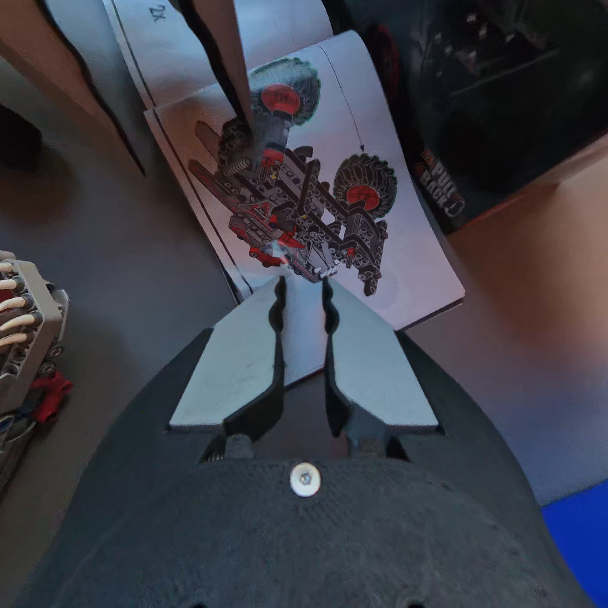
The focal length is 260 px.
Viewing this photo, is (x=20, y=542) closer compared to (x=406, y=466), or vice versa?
(x=406, y=466)

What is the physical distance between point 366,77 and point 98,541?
0.222 m

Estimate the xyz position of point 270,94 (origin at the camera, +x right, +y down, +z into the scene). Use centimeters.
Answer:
(-2.0, -12.5, 15.3)

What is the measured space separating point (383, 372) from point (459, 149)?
0.402 ft

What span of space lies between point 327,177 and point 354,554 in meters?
0.168

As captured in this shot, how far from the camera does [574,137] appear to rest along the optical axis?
87 millimetres

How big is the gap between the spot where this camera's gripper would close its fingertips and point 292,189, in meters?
0.057

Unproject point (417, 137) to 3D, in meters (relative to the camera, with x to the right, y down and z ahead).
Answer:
(0.066, -0.097, 0.148)

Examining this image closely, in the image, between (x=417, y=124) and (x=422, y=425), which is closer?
(x=422, y=425)

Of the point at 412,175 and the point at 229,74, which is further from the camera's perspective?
the point at 412,175

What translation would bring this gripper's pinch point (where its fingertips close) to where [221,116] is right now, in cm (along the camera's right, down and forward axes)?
(-4.9, -9.9, 0.0)

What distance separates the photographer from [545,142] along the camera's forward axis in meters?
0.095

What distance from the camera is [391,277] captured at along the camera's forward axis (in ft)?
0.519

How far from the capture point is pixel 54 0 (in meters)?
0.170

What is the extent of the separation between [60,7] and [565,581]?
1.121 feet

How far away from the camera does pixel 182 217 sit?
0.515 ft

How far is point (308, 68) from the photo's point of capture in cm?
15.3

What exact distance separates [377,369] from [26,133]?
9.00 inches

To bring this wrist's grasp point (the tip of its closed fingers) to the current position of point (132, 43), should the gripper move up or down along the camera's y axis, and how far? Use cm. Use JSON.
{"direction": "up", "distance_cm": 14.4}

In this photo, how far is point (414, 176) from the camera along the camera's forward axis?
0.166 metres

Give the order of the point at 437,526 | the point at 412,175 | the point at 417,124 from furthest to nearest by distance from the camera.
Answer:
the point at 412,175 > the point at 417,124 > the point at 437,526

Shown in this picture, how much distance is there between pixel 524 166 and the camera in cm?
10.5

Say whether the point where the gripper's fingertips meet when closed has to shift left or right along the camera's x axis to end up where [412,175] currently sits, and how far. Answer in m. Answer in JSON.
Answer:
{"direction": "right", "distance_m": 0.072}

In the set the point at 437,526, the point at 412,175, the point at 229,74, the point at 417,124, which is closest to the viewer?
the point at 437,526

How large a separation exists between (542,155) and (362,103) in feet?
0.345

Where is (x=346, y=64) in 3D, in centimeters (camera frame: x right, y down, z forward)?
(2.6, -14.4, 15.4)

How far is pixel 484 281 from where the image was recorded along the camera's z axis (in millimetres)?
160
